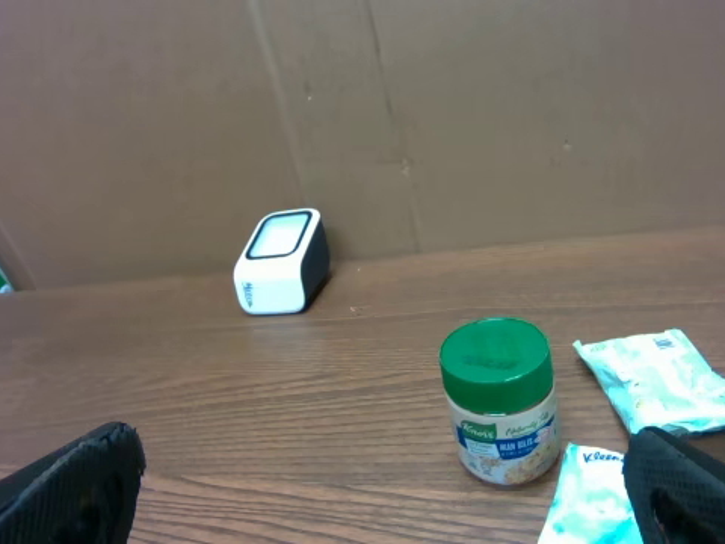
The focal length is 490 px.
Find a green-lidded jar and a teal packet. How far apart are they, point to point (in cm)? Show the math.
Green-lidded jar: pixel (494, 352), depth: about 28.6 cm
Teal packet: pixel (665, 390), depth: about 30.7 cm
Difference in the image plane: about 11.6 cm
Depth difference = 30.7 - 28.6 = 2.1 cm
Straight-line distance = sqrt(difference in the image plane^2 + depth difference^2) = sqrt(11.6^2 + 2.1^2) = 11.8 cm
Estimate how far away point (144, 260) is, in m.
0.81
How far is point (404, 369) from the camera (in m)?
0.43
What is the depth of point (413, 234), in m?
0.65
